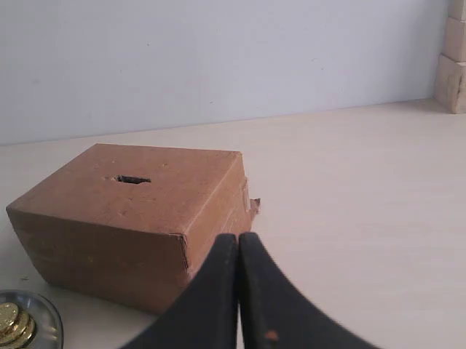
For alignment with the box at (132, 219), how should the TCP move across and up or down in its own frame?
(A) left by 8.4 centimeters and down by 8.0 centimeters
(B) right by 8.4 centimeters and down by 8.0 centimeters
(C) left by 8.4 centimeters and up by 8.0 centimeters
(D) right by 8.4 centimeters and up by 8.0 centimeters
A
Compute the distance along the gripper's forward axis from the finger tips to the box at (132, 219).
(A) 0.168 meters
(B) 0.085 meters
A
